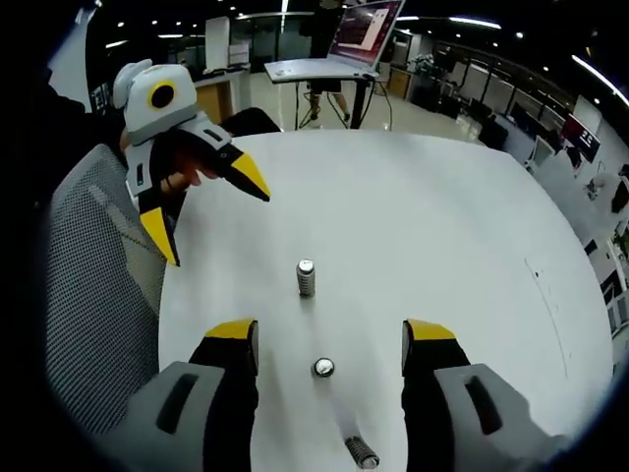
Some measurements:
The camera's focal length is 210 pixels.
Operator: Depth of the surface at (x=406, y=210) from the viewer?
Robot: ~0.31 m
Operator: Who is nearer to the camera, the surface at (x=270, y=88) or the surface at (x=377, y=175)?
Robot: The surface at (x=377, y=175)
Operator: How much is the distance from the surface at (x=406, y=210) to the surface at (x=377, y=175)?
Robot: ~0.09 m
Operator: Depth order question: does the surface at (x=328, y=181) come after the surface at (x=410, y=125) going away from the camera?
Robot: Nope
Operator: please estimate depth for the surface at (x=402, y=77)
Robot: ~3.47 m
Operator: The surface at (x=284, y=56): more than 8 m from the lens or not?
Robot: Nope
